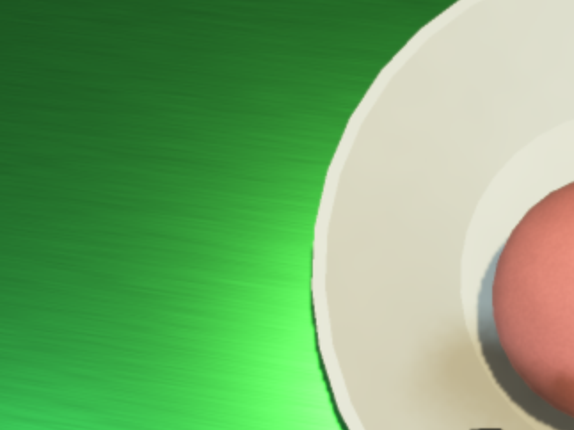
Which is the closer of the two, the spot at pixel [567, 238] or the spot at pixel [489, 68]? the spot at pixel [567, 238]
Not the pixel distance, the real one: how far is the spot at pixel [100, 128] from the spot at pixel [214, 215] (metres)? 0.040 m
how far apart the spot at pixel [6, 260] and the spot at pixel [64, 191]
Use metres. 0.023 m
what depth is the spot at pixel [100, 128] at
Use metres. 0.261 m
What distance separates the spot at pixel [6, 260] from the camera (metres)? 0.255 m
